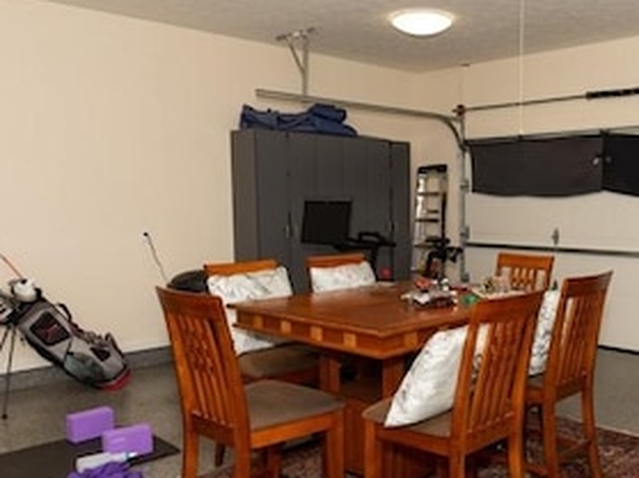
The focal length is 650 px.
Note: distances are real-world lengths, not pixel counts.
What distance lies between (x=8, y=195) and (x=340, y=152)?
2562 mm

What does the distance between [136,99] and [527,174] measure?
3.48 metres

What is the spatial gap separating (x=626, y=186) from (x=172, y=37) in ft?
13.0

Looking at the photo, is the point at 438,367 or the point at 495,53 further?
the point at 495,53

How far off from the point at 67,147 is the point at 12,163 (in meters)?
0.37

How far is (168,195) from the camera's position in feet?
19.0

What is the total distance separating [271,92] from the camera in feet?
20.4

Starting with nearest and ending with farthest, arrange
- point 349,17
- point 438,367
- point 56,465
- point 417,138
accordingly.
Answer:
1. point 438,367
2. point 56,465
3. point 349,17
4. point 417,138

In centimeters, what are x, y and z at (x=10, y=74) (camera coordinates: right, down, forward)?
(-202, -112, 515)

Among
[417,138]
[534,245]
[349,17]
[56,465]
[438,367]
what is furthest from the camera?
[417,138]

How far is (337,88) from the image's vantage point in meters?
6.69

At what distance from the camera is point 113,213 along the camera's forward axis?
18.3ft

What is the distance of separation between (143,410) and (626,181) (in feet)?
13.7

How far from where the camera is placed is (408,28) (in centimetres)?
461

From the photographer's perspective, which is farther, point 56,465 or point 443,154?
point 443,154

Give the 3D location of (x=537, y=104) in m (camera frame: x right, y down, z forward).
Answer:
(2.14, -1.33, 6.14)

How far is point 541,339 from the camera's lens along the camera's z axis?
283 cm

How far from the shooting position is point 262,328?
10.2ft

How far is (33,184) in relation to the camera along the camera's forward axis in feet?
17.3

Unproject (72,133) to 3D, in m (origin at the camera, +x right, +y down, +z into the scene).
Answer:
(-1.72, -0.76, 5.38)

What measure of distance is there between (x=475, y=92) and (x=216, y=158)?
274 cm

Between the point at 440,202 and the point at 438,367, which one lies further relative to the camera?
the point at 440,202

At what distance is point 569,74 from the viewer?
5818 mm
